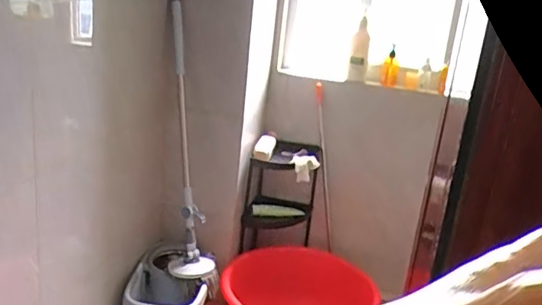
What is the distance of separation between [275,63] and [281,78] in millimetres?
66

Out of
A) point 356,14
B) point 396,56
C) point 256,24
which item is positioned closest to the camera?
point 256,24

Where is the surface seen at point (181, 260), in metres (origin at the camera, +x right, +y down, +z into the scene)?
(-0.280, 0.340, 1.735)

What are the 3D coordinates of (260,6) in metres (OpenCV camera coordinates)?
(-0.029, -0.414, 1.571)

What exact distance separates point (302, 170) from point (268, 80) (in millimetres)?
319

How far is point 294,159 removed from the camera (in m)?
1.801

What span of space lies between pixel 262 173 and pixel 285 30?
0.480m

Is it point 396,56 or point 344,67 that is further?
point 344,67

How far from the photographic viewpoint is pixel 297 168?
5.948 ft

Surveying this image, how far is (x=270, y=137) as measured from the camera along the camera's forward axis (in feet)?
5.947

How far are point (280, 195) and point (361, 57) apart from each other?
0.567m

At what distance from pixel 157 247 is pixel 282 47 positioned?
876 millimetres

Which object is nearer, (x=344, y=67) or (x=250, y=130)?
(x=250, y=130)

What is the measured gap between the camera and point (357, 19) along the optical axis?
1.973m

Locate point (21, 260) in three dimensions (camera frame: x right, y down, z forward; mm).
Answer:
(-550, 238, 1217)

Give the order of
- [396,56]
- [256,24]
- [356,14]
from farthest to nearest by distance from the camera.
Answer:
[356,14] → [396,56] → [256,24]

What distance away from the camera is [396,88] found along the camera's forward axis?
181.4cm

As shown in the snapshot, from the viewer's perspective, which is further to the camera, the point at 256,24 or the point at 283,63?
the point at 283,63

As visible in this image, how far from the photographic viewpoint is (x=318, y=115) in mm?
1882

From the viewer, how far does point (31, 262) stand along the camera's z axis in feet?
4.026

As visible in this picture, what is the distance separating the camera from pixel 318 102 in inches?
71.67

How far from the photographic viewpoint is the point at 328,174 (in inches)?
79.52

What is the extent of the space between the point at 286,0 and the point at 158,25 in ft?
1.961
